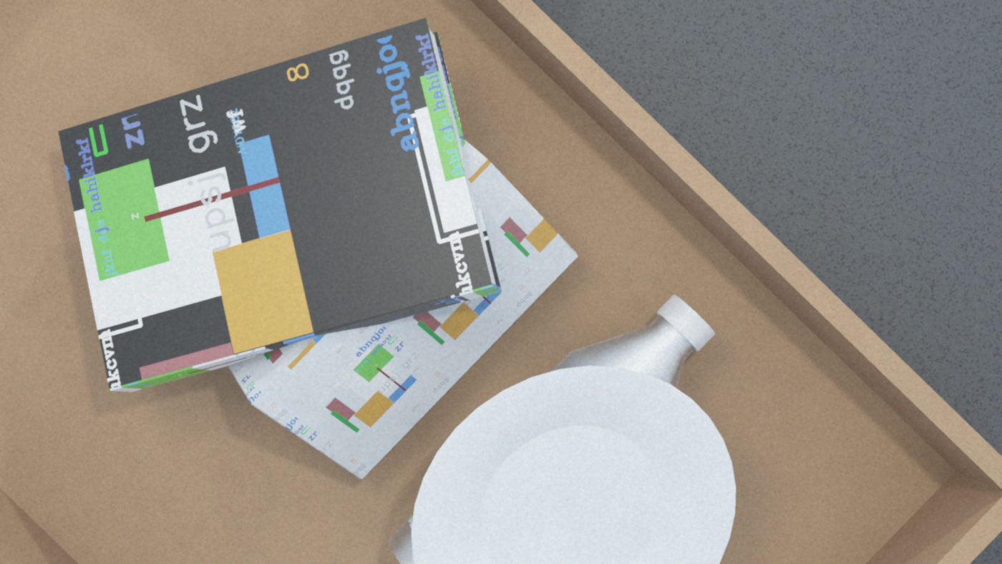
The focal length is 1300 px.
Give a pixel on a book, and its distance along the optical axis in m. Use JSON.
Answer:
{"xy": [276, 208], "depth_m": 0.644}

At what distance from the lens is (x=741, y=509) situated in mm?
723

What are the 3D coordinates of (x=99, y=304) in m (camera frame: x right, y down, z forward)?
(-0.202, 0.011, 0.656)

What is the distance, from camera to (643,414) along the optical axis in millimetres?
637

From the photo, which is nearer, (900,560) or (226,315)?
(226,315)

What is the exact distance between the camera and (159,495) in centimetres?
72.4

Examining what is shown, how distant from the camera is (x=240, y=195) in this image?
64.8cm

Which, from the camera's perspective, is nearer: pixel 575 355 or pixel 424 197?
pixel 424 197

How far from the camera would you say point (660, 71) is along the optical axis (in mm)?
725

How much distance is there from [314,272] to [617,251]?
0.585ft

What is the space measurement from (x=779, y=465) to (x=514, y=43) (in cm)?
27.6

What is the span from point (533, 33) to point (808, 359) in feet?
0.785

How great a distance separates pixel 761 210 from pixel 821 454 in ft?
0.459

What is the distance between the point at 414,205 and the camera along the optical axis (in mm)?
630

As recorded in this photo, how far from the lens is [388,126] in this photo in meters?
0.637

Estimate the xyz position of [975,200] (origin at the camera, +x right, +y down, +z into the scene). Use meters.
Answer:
(0.265, -0.046, 0.725)

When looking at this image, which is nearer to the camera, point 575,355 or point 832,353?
point 575,355

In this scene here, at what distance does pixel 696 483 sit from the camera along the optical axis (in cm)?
65.6
